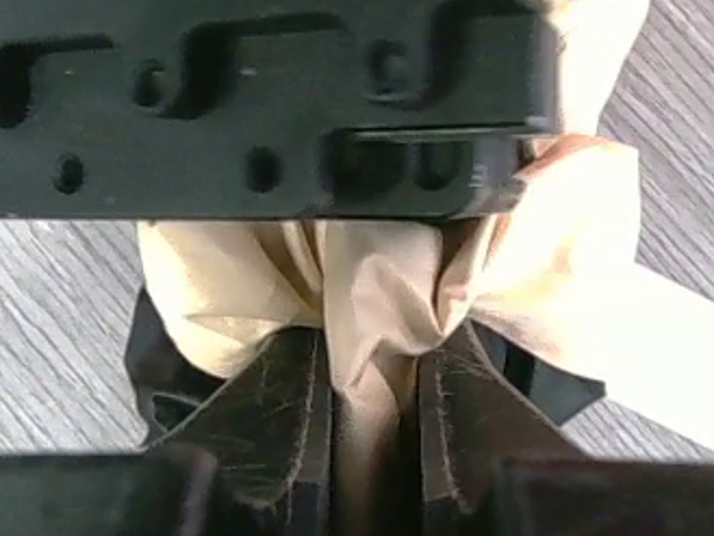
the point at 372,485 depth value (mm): 102
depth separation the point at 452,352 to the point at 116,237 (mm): 66
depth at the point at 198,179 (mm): 71
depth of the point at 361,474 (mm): 102
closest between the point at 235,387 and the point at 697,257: point at 235,387
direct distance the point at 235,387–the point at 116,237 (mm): 88
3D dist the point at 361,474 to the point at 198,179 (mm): 46
